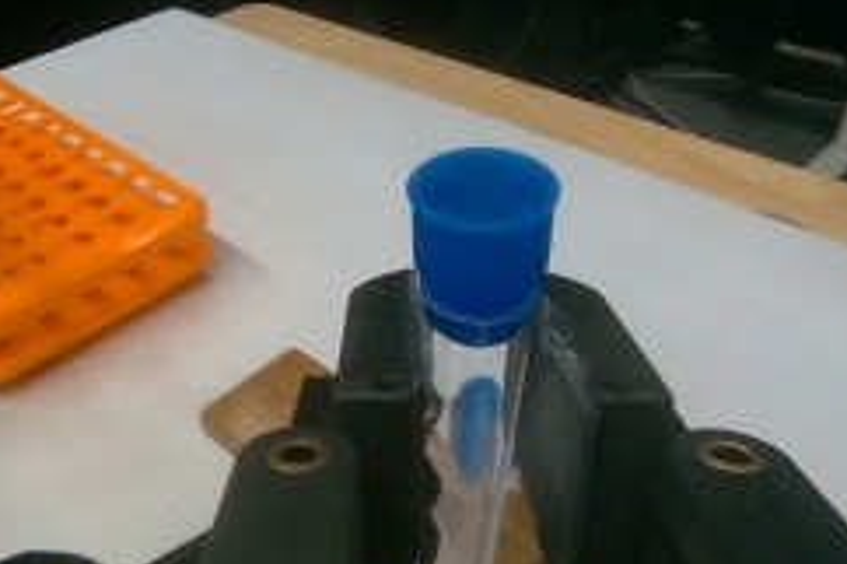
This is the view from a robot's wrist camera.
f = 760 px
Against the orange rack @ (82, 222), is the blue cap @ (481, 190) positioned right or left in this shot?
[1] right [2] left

[1]

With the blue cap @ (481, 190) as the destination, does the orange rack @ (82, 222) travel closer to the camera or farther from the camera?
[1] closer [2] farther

[1]

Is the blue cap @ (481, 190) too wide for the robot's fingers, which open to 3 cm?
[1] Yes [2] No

[2]

